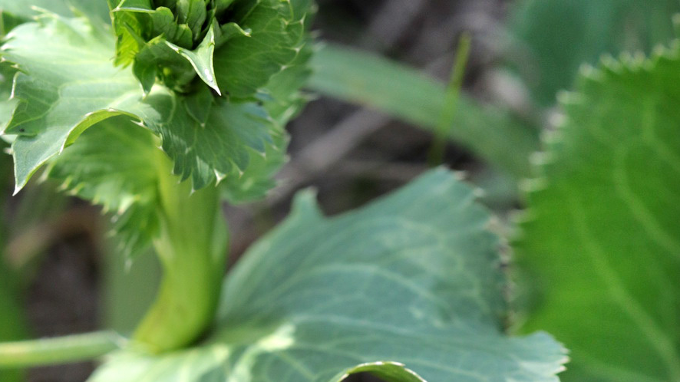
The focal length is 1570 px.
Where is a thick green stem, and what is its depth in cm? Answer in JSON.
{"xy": [186, 265], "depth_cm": 24.7}
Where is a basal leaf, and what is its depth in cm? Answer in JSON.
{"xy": [303, 347], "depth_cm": 24.3}
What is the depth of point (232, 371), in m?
0.245
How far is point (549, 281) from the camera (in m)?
0.292
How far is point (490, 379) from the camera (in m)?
0.231
